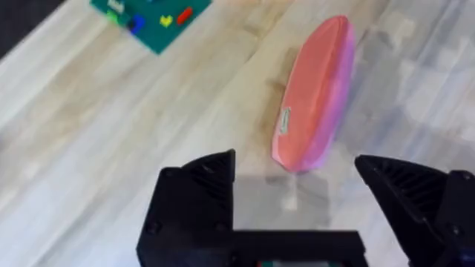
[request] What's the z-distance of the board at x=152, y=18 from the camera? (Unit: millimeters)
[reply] 445 millimeters
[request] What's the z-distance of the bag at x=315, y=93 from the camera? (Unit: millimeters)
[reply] 324 millimeters
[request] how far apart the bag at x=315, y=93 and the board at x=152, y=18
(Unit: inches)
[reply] 11.8 inches
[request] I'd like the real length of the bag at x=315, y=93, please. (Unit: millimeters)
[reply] 226 millimeters
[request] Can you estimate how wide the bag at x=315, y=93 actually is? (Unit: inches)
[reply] 3.2 inches
